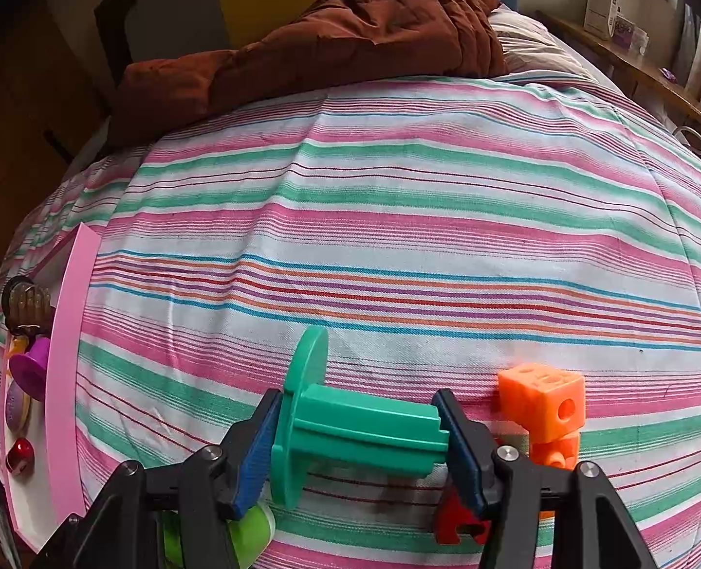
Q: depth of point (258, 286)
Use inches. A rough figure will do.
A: 6
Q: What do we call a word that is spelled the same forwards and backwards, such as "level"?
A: A word that reads the same in both directions is called a palindrome.
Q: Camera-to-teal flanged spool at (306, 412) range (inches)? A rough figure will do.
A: 4
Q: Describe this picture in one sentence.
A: A black gripper with blue pads holds a green plastic piece above a striped bed cover, with colourful toy blocks and a pink-sided box of small items nearby.
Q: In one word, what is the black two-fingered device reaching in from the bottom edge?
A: Gripper
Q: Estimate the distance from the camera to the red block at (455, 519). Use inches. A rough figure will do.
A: 3
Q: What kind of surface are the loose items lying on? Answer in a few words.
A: A bed with a striped cover
